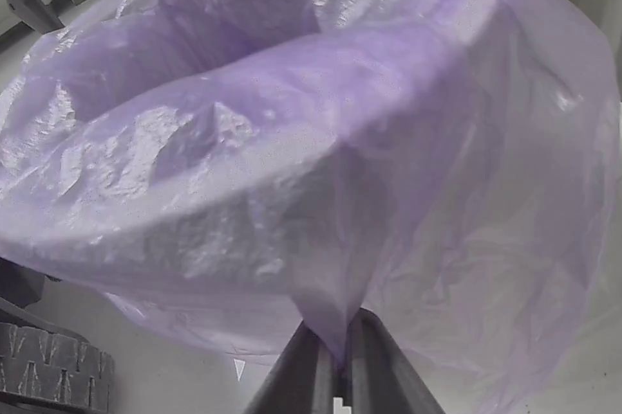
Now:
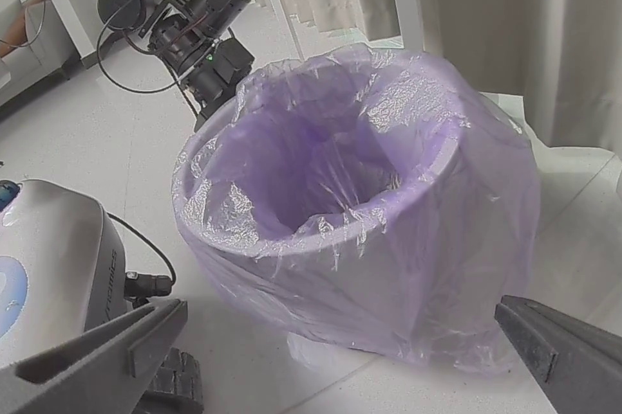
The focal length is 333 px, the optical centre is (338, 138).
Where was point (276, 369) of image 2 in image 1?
[213, 373]
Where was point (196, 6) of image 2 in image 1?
moved
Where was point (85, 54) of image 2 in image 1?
out of view
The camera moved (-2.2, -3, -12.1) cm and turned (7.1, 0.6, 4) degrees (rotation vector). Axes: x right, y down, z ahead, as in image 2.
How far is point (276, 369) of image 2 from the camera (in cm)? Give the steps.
In image 1: (213, 373)
Lens distortion: too large to triangulate
Estimated depth ~ 32.6 cm
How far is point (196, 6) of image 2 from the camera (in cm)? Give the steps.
In image 1: it moved, so can't triangulate
Estimated depth ~ 33.2 cm
